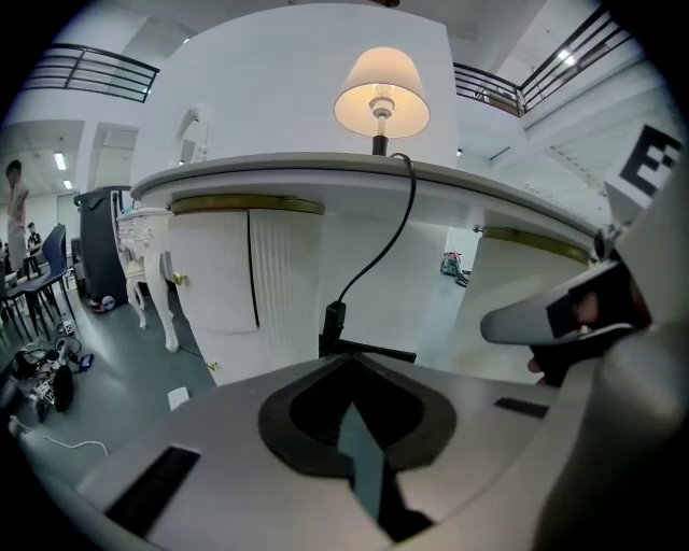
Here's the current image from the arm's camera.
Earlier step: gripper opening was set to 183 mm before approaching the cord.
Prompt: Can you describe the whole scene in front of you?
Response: A lit lamp with a pale shade stands on a curved white table, with its cord hanging down over the front edge. Below are white cabinet panels with brass-coloured details, and to the left are chairs, people and a clutter of items on a grey floor. Railings of an upper level are visible in the background, and gripper parts fill the foreground.

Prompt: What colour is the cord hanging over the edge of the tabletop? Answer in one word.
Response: Black

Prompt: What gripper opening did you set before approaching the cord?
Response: 183 mm

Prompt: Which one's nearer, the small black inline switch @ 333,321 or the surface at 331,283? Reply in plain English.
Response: The small black inline switch @ 333,321 and the surface at 331,283 differ in depth, and the closer of them is the small black inline switch @ 333,321.

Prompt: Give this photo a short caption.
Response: Glowing table lamp on a white desk

